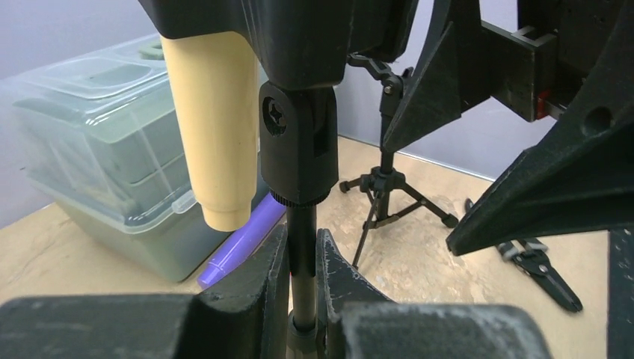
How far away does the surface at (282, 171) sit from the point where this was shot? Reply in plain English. 4.0 in from the camera.
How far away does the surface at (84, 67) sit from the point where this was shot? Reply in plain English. 13.6 in from the camera.
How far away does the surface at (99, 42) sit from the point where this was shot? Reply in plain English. 19.6 in from the camera.
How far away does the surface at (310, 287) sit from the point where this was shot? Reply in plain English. 4.8 in from the camera.
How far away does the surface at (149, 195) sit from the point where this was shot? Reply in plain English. 11.6 in from the camera.
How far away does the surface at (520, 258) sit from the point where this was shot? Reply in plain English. 14.4 in from the camera.
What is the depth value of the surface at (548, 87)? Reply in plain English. Its depth is about 6.8 in.
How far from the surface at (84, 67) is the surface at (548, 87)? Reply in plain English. Roughly 16.6 in in a straight line.
